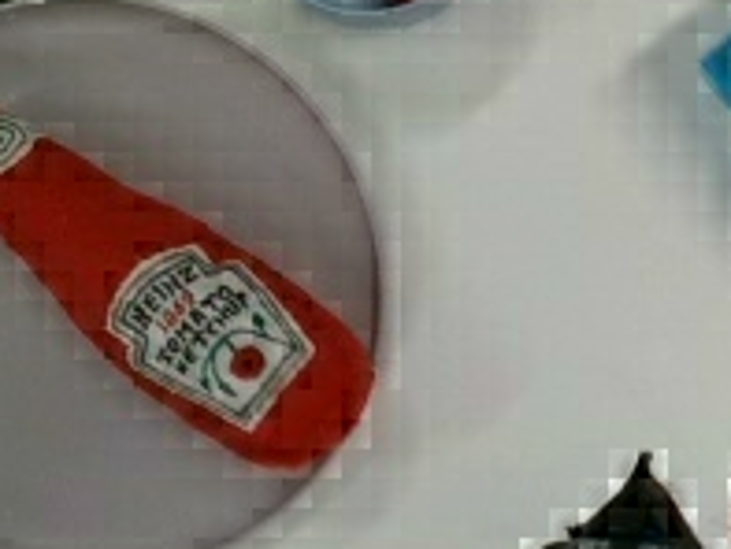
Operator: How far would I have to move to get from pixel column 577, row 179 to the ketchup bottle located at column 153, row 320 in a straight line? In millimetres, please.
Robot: 190 millimeters
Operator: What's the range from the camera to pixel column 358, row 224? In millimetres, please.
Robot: 514 millimeters
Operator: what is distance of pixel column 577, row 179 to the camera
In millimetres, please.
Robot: 506 millimeters
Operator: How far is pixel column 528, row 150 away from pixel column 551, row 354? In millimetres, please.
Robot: 91 millimeters
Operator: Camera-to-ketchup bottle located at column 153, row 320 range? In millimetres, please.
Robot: 477 millimeters
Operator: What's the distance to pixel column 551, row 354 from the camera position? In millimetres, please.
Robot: 506 millimeters
